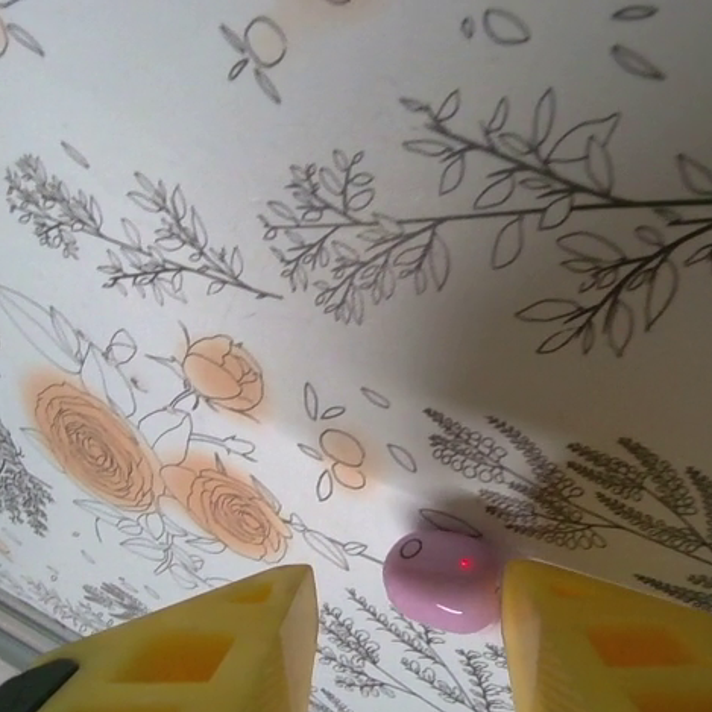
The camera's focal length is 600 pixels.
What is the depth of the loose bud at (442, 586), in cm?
9.9
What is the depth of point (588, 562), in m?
0.095
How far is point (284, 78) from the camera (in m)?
0.075
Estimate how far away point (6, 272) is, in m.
0.122
